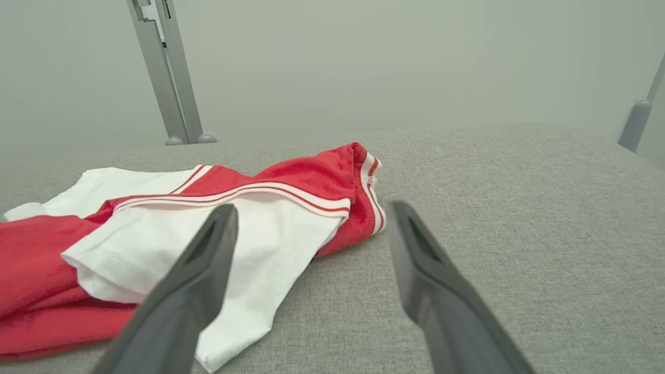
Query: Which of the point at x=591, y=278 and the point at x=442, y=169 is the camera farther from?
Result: point at x=442, y=169
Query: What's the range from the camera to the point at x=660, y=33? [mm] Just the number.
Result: 758
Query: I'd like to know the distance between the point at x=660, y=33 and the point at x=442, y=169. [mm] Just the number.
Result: 725
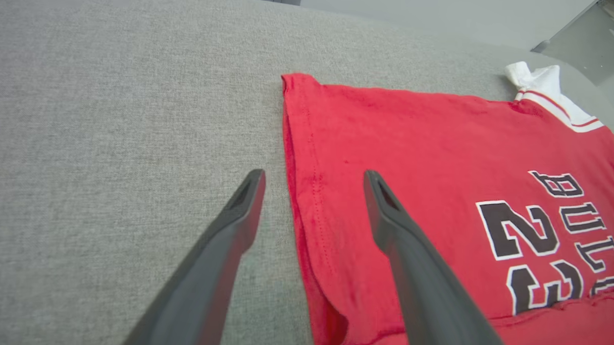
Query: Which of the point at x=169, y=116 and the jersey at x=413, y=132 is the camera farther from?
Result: jersey at x=413, y=132
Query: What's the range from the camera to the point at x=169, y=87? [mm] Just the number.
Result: 169
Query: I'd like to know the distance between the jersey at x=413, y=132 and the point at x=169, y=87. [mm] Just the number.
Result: 191
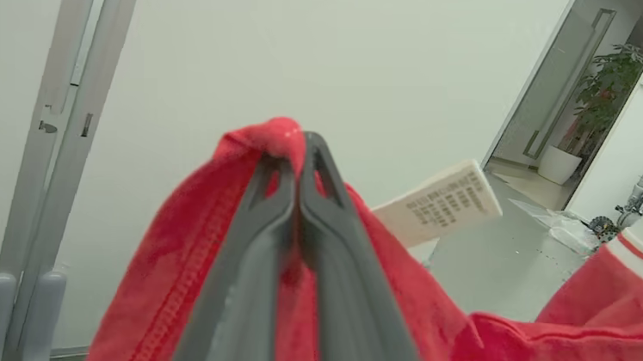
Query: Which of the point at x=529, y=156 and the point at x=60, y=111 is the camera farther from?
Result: point at x=529, y=156
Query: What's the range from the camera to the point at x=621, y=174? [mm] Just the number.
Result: 3944
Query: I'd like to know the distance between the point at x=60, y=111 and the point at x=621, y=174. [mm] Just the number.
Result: 4557
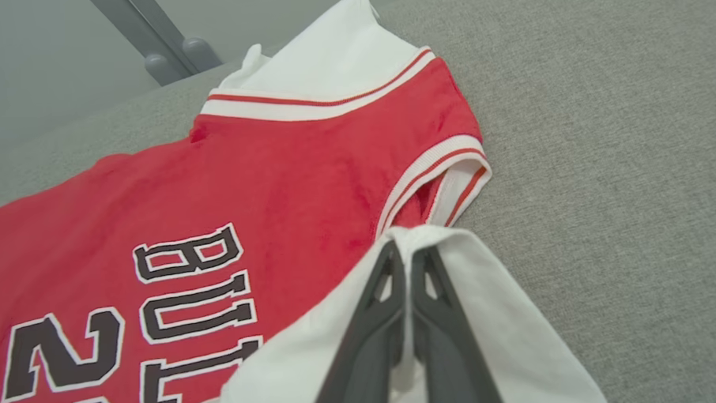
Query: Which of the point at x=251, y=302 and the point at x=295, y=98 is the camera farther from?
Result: point at x=295, y=98
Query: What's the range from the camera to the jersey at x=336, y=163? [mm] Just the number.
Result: 218
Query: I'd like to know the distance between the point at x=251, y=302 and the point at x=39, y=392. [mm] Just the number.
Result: 121
